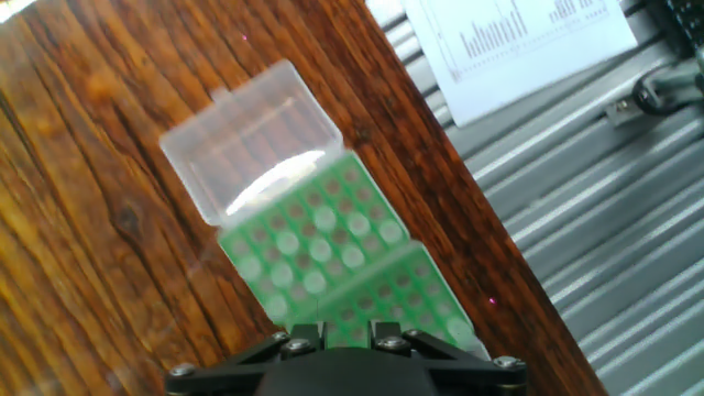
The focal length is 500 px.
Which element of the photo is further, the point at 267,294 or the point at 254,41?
the point at 254,41

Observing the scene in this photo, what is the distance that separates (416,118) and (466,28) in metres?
0.106

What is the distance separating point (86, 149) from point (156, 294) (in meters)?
0.157

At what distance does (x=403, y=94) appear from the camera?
508mm

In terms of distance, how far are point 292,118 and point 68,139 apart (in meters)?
0.216

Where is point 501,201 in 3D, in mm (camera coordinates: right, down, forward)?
(153, 9, 523)

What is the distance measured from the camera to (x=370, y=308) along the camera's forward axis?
1.234 feet

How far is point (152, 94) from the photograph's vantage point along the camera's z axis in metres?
0.487

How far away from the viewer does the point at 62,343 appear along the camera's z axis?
48.8 centimetres

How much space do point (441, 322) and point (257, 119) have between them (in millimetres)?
258

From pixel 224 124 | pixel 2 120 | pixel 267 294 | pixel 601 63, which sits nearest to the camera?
pixel 267 294

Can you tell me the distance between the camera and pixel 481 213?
51.9 centimetres

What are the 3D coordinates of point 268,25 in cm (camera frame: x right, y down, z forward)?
(-8.6, -16.6, 49.4)

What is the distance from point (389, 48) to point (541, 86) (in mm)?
164

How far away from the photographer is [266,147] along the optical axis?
1.612ft

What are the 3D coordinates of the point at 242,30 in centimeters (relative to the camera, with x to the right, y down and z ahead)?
(-11.2, -16.1, 49.2)

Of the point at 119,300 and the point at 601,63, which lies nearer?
the point at 119,300

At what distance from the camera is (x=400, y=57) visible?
0.508 meters

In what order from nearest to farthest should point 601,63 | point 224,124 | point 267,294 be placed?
point 267,294
point 224,124
point 601,63

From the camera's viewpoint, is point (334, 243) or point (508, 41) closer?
point (334, 243)

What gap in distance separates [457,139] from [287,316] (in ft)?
0.860

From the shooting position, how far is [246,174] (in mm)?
490

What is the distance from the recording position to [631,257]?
0.538m
